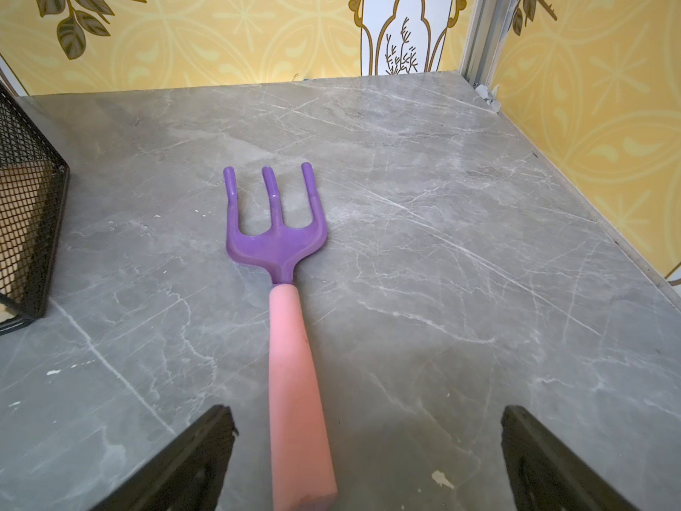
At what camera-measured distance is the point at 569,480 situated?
5.9 centimetres

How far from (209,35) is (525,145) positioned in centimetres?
40.8

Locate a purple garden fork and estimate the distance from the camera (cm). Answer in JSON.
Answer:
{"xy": [276, 229], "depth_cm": 22.1}

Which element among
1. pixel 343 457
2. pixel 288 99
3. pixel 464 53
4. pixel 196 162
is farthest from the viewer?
pixel 464 53

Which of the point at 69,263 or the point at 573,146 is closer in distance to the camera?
the point at 69,263

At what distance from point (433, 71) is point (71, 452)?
508 mm

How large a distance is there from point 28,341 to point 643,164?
475 millimetres

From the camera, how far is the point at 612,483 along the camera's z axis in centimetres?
12.5

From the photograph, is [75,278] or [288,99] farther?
[288,99]

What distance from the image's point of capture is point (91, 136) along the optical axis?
12.27 inches

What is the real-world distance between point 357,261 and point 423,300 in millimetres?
53

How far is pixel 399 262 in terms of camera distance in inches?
8.09

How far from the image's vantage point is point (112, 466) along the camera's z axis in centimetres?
13.9

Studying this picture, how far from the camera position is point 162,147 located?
0.30 m

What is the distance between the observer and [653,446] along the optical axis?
0.436ft

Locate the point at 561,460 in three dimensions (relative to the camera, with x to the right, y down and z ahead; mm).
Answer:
(53, 46, 64)

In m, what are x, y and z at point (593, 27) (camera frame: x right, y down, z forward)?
(0.258, -0.216, 0.273)

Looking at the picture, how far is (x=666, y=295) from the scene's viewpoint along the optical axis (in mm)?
186
